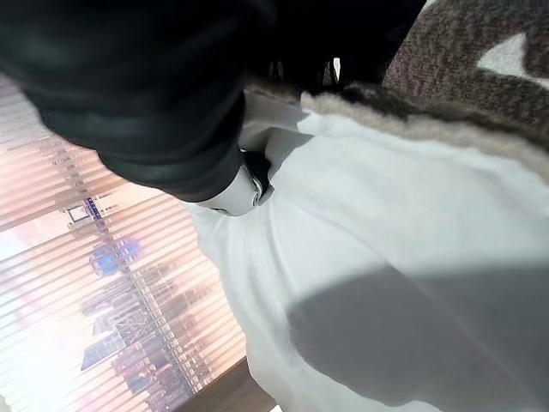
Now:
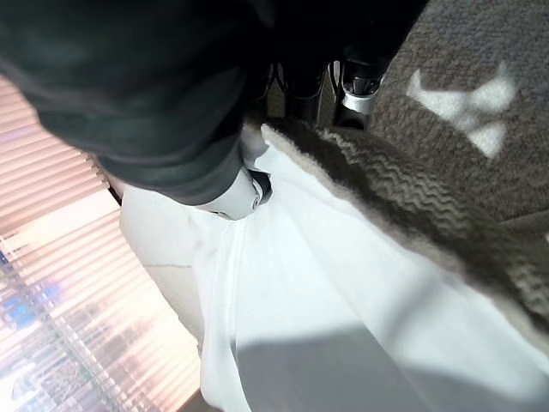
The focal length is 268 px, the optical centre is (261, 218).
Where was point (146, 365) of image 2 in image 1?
[201, 326]
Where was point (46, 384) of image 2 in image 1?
[120, 326]
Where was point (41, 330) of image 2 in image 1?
[121, 280]
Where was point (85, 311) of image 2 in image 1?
[157, 269]
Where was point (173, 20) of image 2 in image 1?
on the gripper
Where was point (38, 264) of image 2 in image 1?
[123, 222]
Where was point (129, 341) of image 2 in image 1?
[190, 301]
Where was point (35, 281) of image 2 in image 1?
[120, 237]
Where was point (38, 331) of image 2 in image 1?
[118, 280]
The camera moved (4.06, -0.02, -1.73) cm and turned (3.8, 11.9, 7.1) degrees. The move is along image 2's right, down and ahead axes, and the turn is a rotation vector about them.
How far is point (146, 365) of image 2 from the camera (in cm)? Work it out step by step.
Same point in image 1: (201, 326)
Lens distortion: small
Corrected for the turn = (201, 326) rotated by (-3.8, -11.9, -7.1) degrees = (153, 367)
Shift in x = 153 - 146 = 7 px, too small to triangulate
Depth by eye ≈ 115.8 cm
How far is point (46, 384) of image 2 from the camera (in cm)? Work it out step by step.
Same point in image 1: (120, 326)
Lens distortion: small
Corrected for the turn = (120, 326) rotated by (-3.8, -11.9, -7.1) degrees = (52, 389)
Shift in x = 52 - 46 = 6 px, too small to triangulate
Depth by eye ≈ 99.0 cm
